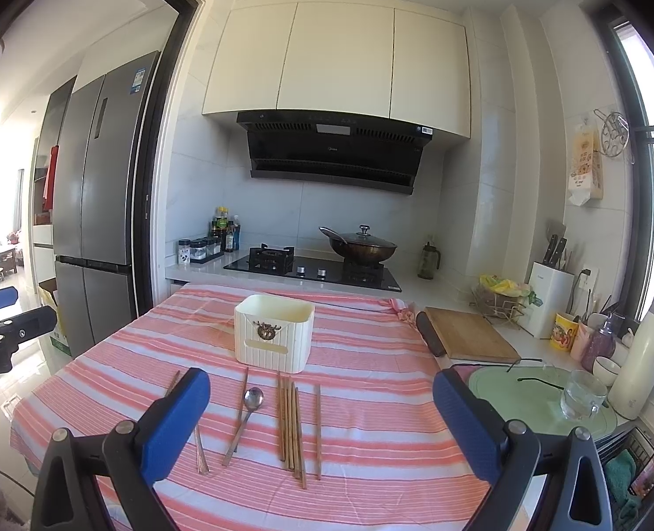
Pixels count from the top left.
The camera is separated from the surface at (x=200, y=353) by 55.8 centimeters.
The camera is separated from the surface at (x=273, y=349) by 53.5 centimeters.
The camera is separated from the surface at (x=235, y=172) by 148.9 centimeters.
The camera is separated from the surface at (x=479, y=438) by 6.4 centimeters.
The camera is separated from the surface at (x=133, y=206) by 89.4 centimeters.
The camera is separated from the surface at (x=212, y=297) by 89.4 centimeters.
